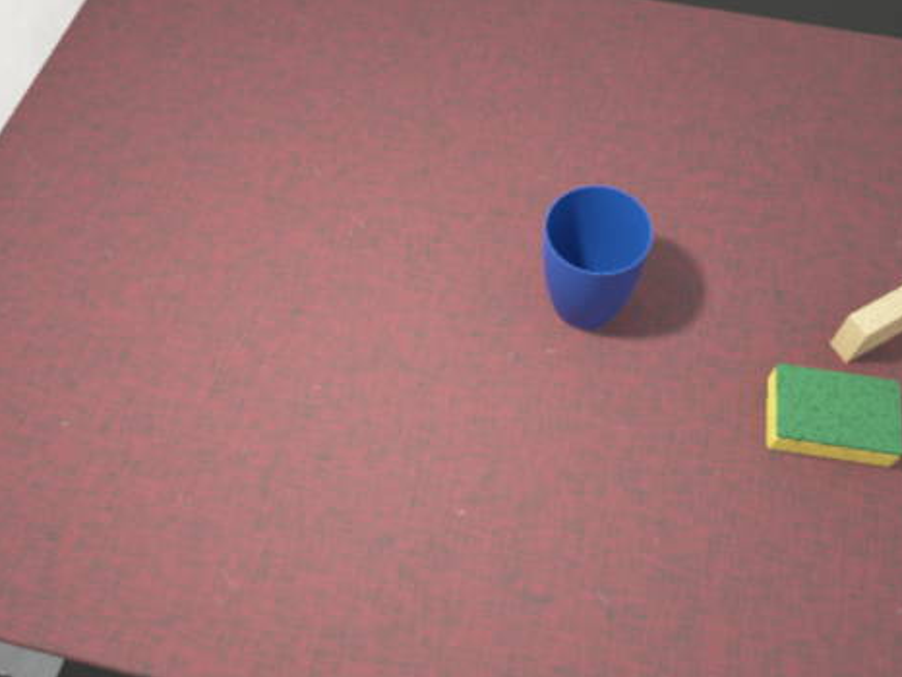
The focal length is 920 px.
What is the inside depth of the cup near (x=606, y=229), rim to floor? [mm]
approx. 122 millimeters
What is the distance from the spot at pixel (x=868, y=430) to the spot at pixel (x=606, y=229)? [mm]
approx. 289 millimeters
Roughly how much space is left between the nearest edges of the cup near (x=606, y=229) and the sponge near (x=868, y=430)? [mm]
approx. 145 millimeters
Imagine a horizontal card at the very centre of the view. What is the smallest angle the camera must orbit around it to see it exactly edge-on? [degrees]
approx. 63 degrees
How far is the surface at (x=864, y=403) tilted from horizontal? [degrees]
approx. 0 degrees
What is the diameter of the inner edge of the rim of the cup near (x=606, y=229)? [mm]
approx. 90 millimeters
